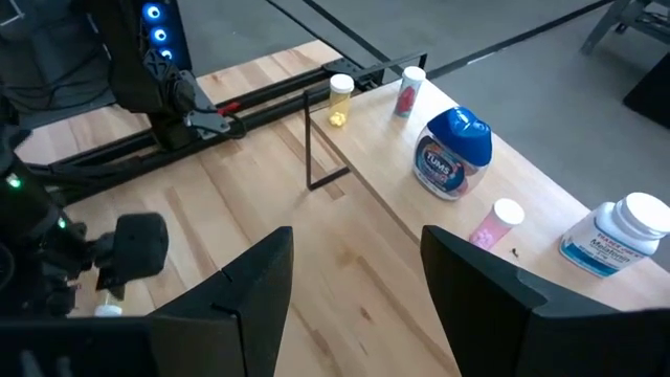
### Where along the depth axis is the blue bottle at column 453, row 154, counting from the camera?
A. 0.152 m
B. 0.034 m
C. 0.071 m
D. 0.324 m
D. 0.324 m

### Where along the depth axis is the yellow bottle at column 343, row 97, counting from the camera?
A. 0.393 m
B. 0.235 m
A. 0.393 m

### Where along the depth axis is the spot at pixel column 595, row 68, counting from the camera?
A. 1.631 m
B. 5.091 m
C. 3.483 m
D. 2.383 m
D. 2.383 m

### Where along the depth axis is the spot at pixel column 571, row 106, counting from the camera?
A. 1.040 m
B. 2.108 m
B. 2.108 m

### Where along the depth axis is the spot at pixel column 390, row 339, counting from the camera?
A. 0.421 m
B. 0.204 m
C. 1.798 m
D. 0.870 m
A. 0.421 m

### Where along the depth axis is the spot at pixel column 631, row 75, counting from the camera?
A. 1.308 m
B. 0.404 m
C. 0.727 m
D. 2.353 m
D. 2.353 m

